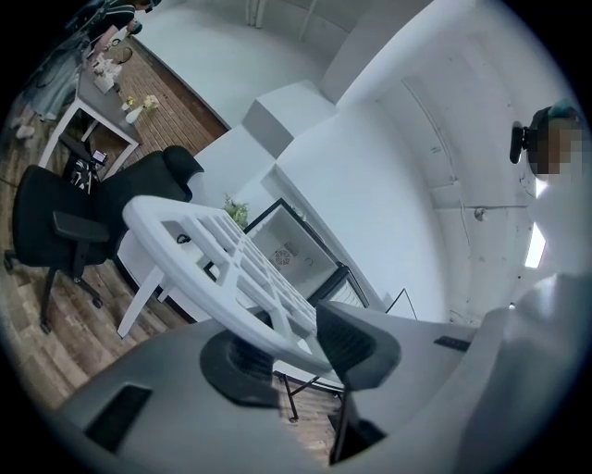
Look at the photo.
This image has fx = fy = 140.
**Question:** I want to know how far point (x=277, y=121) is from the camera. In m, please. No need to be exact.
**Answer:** Depth: 0.71 metres.

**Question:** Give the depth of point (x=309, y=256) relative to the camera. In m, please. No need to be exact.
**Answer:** Maybe 0.76 metres.

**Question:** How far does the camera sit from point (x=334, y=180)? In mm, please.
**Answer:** 1007 millimetres or so.

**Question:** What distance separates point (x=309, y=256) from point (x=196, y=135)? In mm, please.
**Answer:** About 1297 millimetres.

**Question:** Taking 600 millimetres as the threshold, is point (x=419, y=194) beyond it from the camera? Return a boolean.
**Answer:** True

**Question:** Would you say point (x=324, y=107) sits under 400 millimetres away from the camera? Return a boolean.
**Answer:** False

